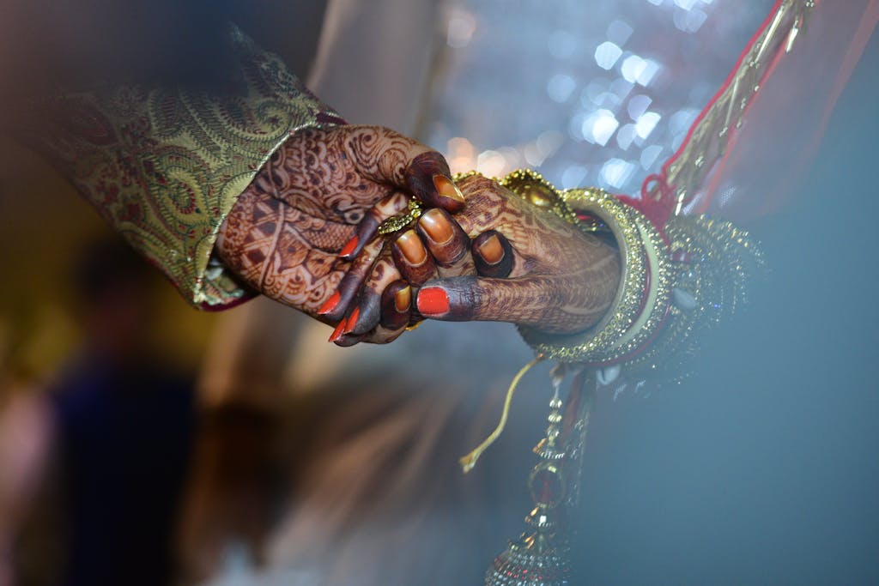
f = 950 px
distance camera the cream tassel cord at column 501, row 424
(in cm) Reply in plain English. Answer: From where the picture was taken, the cream tassel cord at column 501, row 424 is about 37.0 cm away.
